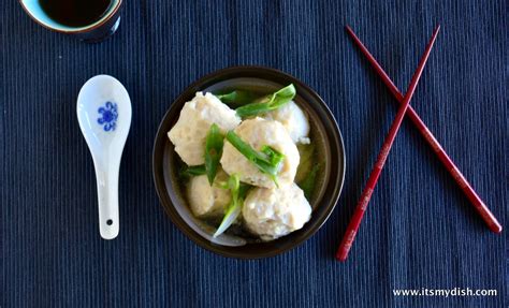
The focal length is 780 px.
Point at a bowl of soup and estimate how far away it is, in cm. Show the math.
Location: (249, 161)
Endpoints: (155, 142), (342, 182)
Apparent span = sqrt((342 - 155)^2 + (182 - 142)^2) = 191 px
Physical span: about 15.4 cm
Depth = focal length * physical span / apparent span = 780 * 15.4 / 191 = 62.9 cm
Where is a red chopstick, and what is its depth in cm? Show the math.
Location: (383, 155)
Endpoints: (340, 260), (437, 26)
Apparent span = sqrt((437 - 340)^2 + (260 - 26)^2) = 253 px
Physical span: about 22.7 cm
Depth = focal length * physical span / apparent span = 780 * 22.7 / 253 = 70.0 cm
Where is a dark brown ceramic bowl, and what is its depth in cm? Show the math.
Location: (318, 135)
Endpoints: (161, 202), (335, 125)
Apparent span = sqrt((335 - 161)^2 + (202 - 125)^2) = 190 px
Physical span: about 15.6 cm
Depth = focal length * physical span / apparent span = 780 * 15.6 / 190 = 64.0 cm
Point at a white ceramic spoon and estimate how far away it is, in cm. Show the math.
Location: (106, 142)
Endpoints: (102, 75), (111, 238)
Apparent span = sqrt((111 - 102)^2 + (238 - 75)^2) = 163 px
Physical span: about 14.7 cm
Depth = focal length * physical span / apparent span = 780 * 14.7 / 163 = 70.3 cm
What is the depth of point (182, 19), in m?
0.725
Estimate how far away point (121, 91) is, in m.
0.706
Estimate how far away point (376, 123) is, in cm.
72.1
